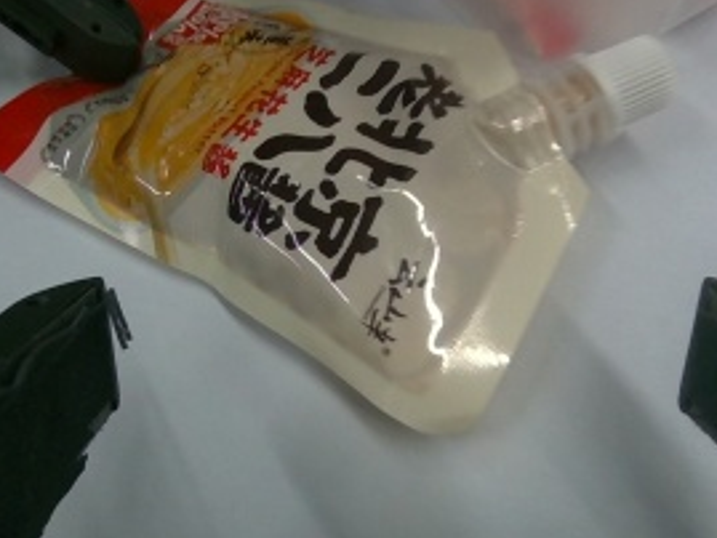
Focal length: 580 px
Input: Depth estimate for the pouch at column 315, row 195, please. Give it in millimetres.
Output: Approx. 128 mm
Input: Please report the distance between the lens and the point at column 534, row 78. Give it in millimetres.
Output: Approx. 151 mm
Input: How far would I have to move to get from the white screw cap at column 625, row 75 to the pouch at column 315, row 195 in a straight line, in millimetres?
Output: Approx. 72 mm
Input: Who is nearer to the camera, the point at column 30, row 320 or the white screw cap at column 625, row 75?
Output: The point at column 30, row 320
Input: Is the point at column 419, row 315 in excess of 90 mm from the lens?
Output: Yes
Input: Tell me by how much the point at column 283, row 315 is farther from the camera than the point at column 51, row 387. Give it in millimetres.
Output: Approx. 56 mm
